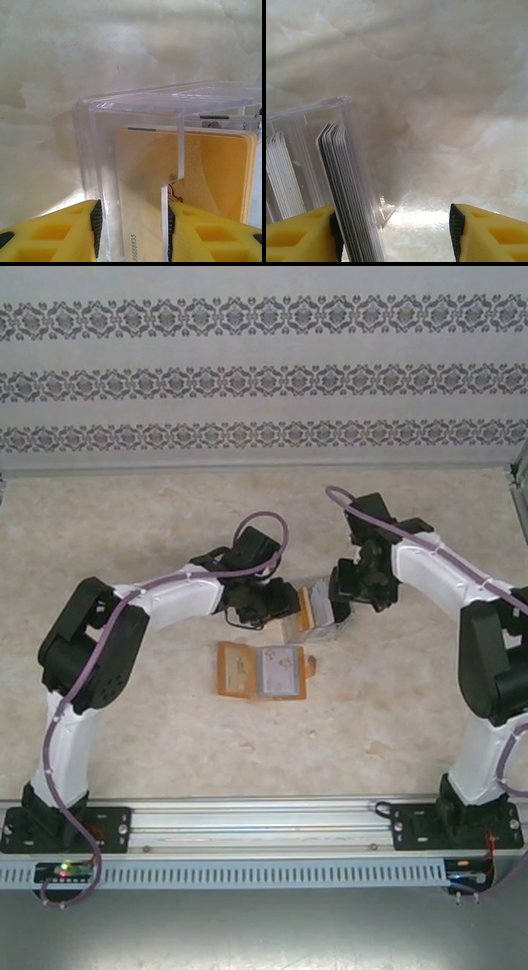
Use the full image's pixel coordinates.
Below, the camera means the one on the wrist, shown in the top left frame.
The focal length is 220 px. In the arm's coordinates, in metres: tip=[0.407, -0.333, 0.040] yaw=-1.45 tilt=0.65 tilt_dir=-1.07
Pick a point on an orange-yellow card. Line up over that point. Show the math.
Orange-yellow card: at (211, 174)
Where the gripper would land: (108, 190)
Error right in the image ~ 0.023 m
Error up in the image ~ 0.019 m
Image right, in the arm's axes = (cos(yaw), sin(yaw)) = (cos(-1.45), sin(-1.45)) = (0.121, -0.993)
Image up, in the arm's axes = (-sin(yaw), cos(yaw)) = (0.993, 0.121)
Move = error right * image right + error up * image up = 0.023 * (0.121, -0.993) + 0.019 * (0.993, 0.121) = (0.022, -0.021) m
Goal = tip + move = (0.407, -0.333) + (0.022, -0.021) = (0.429, -0.354) m
Length of the move = sqrt(0.022**2 + (-0.021)**2) = 0.030 m
Already lined up (within 0.02 m)? 0.030 >= 0.02, so no
